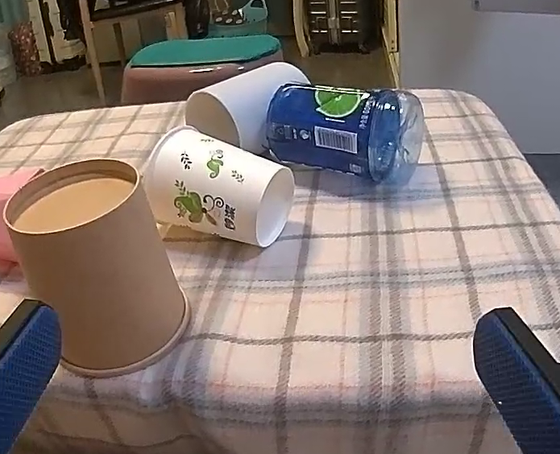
### What distance is there between the blue bottle at pixel 343,130 and pixel 367,203? Give it in centimeters.
5.6

### Would pixel 479,391 be farther from the viewpoint than pixel 442,65?
No.

### For pixel 221,72 and pixel 22,114, which is farther from the camera?
pixel 22,114

### Where in the image can you see a plain white cup?
241,105

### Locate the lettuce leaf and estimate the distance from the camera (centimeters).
Not found.

